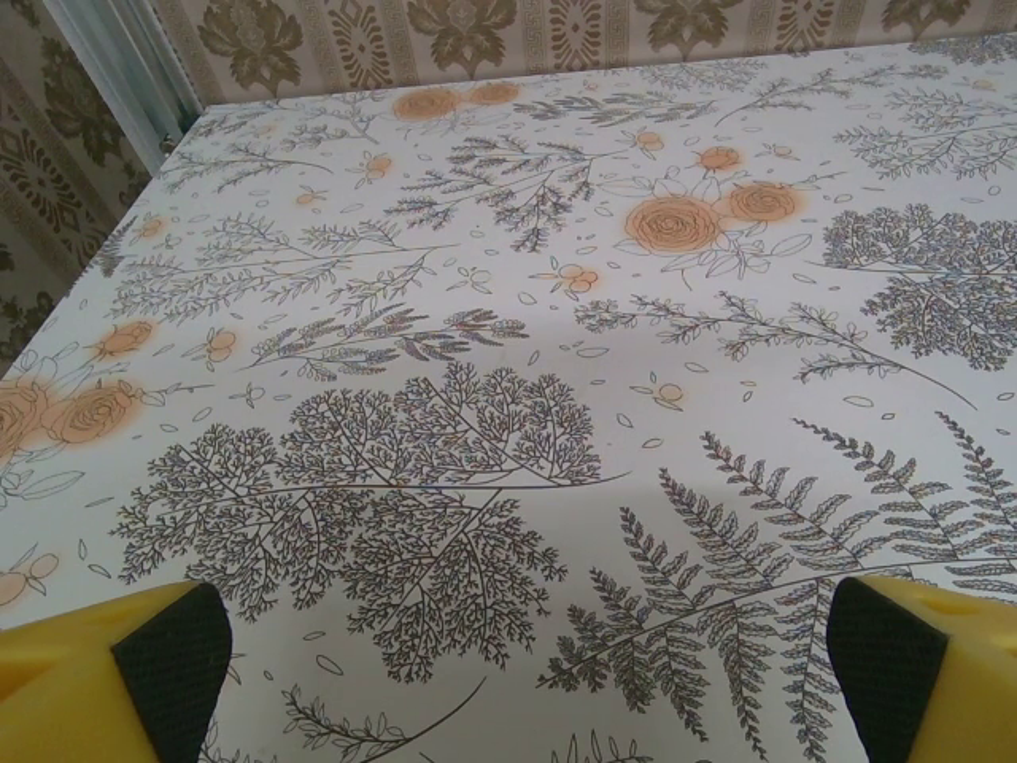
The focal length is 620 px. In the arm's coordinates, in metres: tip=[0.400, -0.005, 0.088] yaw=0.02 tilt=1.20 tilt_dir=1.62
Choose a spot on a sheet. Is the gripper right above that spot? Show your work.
Sheet: at (528, 393)
Spot straight below the gripper: (555, 732)
Offset right in the image ≈ -0.004 m
Offset up in the image ≈ 0.105 m
Image right, in the arm's axes = (cos(yaw), sin(yaw)) = (cos(0.02), sin(0.02)) = (1.000, 0.020)
Image up, in the arm's axes = (-sin(yaw), cos(yaw)) = (-0.020, 1.000)
Move = offset right * image right + offset up * image up = -0.004 * (1.000, 0.020) + 0.105 * (-0.020, 1.000) = (-0.006, 0.105) m
New position = tip + move = (0.400, -0.005) + (-0.006, 0.105) = (0.394, 0.100) m
Distance to move = sqrt((-0.006)^2 + 0.105^2) = 0.105 m
Lined up (within 0.02 m)? 0.105 >= 0.02, so no
